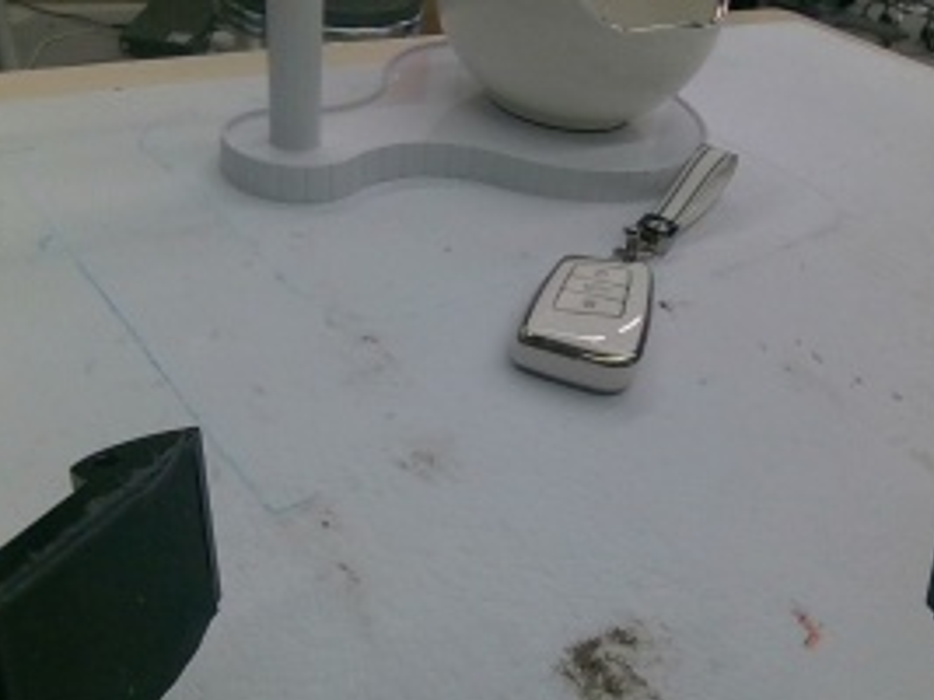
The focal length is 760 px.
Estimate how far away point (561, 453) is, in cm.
21.7
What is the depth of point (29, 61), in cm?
176.5
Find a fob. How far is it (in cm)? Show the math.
Location: (582, 334)
Edges: (533, 301), (644, 335)
Size in pixels = sqrt((644 - 533)**2 + (335 - 301)**2) = 116 px
Actual size ~ 3.7 cm
Distance from the camera = focal length * actual size / size in pixels = 760 * 3.7 / 116 = 24.2 cm
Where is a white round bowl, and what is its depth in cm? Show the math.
Location: (575, 61)
Edges: (463, 64), (701, 64)
Size in pixels = 701 - 463 = 238 px
Actual size ~ 10.7 cm
Distance from the camera = focal length * actual size / size in pixels = 760 * 10.7 / 238 = 34.2 cm
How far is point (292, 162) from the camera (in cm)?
29.2
